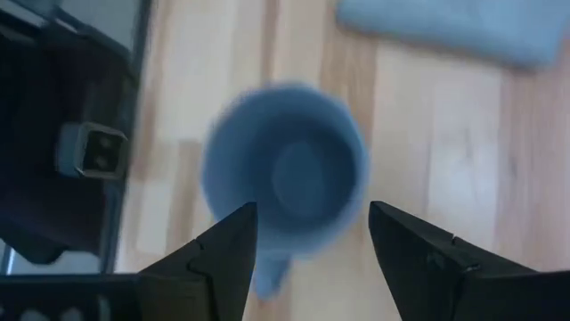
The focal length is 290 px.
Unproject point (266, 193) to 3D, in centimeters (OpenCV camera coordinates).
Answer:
(-1.5, 2.4, 22.4)

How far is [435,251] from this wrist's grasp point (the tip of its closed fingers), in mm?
49

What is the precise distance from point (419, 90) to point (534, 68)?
73 mm

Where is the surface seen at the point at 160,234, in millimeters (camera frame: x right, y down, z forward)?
(-117, 68, 271)

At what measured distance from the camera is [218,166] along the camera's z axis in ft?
0.544

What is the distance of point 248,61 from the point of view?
0.266m

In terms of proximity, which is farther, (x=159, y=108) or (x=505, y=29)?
(x=159, y=108)

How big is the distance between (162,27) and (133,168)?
15.0 cm

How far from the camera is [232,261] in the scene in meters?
0.073

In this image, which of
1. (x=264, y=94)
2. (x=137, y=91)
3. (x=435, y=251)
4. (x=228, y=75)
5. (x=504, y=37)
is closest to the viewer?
(x=435, y=251)

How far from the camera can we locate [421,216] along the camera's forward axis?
21.0 centimetres

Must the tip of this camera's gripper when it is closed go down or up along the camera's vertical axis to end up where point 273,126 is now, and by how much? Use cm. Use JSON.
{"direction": "up", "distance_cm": 4.4}

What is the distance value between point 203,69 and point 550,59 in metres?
0.269

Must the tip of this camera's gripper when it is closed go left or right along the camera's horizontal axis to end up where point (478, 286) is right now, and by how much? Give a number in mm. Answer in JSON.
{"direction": "right", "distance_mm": 26}

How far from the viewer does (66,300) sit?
0.119 ft

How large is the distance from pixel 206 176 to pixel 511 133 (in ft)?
0.682

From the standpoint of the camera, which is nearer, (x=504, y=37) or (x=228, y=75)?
(x=504, y=37)

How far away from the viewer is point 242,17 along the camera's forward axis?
273 mm

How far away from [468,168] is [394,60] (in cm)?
10.0

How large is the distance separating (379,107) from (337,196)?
78 millimetres

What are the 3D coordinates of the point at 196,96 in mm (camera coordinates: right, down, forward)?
(-86, -63, 277)

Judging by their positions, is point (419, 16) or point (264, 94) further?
point (419, 16)

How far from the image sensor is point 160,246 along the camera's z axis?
0.885 ft

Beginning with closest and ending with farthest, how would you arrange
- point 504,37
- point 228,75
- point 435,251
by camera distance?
point 435,251 < point 504,37 < point 228,75

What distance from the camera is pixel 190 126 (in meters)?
0.276

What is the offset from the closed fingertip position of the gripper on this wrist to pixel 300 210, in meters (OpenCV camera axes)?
(0.001, 0.020, 0.123)

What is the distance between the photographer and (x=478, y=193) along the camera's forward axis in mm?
202
